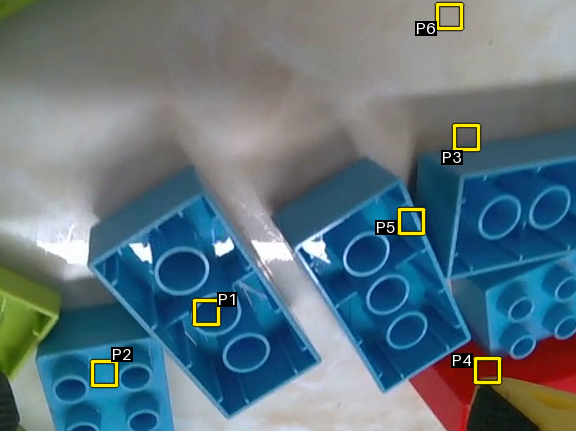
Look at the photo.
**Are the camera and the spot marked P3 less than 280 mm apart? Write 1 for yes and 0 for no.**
1

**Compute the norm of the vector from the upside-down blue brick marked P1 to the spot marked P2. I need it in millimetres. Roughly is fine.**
31 mm

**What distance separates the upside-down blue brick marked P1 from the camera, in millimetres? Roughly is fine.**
126 mm

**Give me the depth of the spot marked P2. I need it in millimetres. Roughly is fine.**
123 mm

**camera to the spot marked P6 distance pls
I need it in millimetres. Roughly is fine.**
135 mm

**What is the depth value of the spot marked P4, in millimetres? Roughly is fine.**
167 mm

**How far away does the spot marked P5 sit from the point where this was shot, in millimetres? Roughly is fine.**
130 mm

